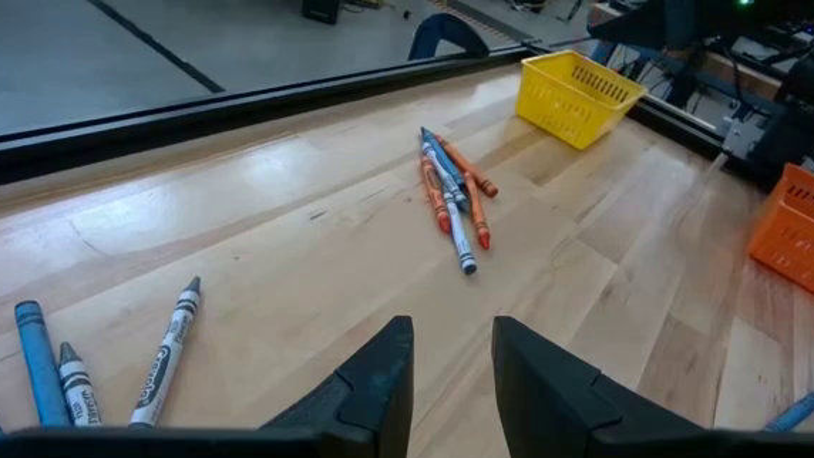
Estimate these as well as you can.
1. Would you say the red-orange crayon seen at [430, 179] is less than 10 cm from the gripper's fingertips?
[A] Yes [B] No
B
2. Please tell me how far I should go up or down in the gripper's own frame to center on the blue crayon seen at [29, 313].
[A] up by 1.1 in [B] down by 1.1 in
B
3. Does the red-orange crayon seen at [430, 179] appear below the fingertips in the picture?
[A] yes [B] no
B
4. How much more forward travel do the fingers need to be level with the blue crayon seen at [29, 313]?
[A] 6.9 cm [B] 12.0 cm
A
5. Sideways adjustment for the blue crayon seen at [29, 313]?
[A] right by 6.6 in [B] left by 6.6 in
B
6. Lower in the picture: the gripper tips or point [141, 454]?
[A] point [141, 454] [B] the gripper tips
A
